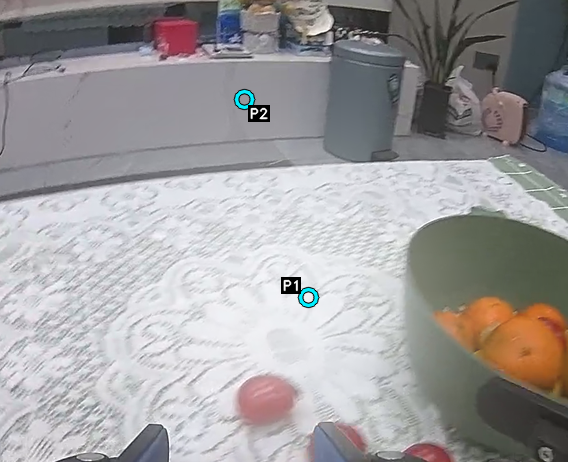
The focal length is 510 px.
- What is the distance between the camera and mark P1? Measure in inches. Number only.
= 16.0
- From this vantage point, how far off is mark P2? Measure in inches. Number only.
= 69.7
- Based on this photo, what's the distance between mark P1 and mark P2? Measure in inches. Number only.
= 57.7
